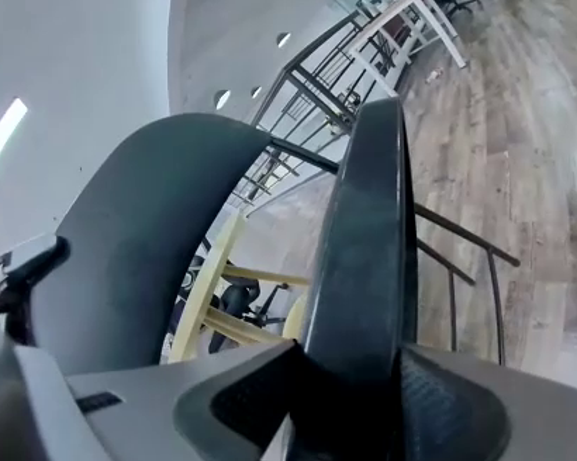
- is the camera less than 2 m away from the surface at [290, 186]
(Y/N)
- N
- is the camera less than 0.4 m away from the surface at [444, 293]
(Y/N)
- N
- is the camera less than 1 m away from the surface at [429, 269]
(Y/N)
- Y
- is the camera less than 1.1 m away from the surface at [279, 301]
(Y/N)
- N
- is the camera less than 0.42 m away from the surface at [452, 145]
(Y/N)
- N
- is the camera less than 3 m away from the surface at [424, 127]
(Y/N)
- Y
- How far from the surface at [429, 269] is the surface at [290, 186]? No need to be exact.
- 2.64 m
